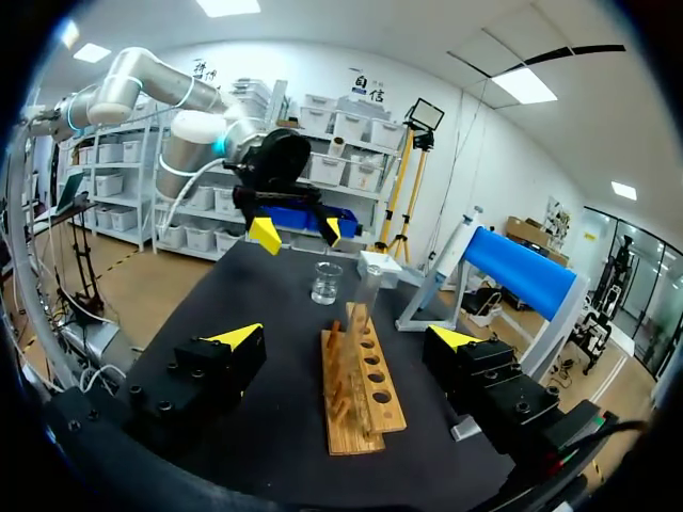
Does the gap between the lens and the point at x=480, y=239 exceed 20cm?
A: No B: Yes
B
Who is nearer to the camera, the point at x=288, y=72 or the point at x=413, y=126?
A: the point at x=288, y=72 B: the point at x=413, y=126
B
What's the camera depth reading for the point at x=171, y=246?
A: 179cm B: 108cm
A
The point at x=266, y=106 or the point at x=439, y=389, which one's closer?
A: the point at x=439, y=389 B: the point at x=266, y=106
A
